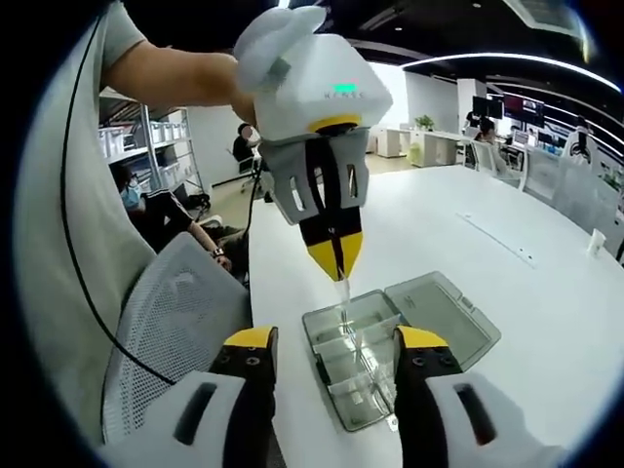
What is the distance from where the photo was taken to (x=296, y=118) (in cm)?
7.9

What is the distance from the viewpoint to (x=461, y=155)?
3.48 metres

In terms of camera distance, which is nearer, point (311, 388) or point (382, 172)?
point (311, 388)

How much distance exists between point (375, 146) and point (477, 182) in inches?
166.39

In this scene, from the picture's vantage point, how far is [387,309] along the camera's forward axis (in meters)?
0.27

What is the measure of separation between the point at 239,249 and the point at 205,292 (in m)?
0.61

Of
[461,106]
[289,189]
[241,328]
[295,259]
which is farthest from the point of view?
[461,106]

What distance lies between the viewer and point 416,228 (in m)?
0.48

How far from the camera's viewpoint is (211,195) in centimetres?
355.8

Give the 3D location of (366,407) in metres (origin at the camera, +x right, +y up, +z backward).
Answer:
(0.045, -0.195, -0.175)

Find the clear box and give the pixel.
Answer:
(356, 366)

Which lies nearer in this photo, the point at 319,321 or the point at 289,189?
the point at 289,189

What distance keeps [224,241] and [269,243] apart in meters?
0.53

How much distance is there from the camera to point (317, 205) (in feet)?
0.52

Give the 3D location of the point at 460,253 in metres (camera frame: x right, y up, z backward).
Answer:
(0.289, -0.035, -0.379)

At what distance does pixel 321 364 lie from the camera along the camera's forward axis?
199 mm

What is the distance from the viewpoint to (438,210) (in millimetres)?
557

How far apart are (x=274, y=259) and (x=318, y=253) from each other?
0.29 m
